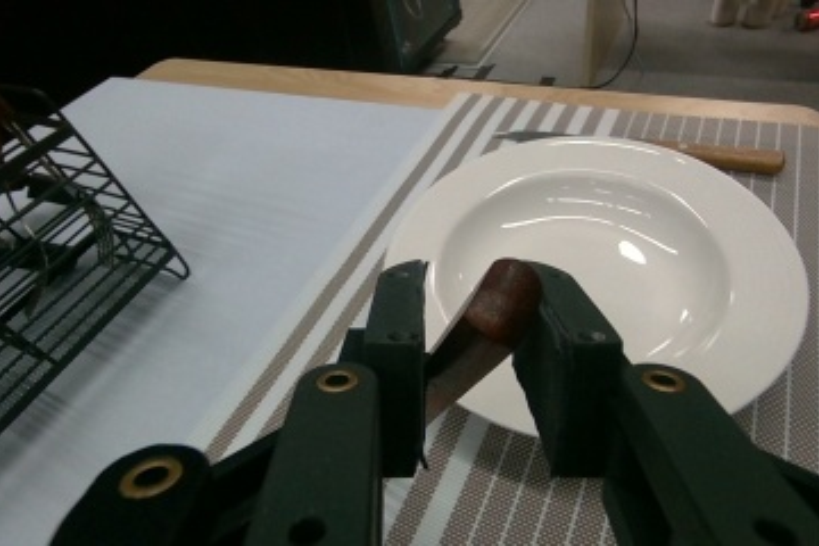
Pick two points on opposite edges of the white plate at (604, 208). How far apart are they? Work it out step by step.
Real size ≈ 21.2 cm
Edge pixels: (406, 217), (806, 302)
Size in the image = √((806 − 406)² + (302 − 217)²) = 409 px
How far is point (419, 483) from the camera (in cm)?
23.4
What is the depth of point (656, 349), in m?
0.25
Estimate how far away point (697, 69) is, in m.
1.71
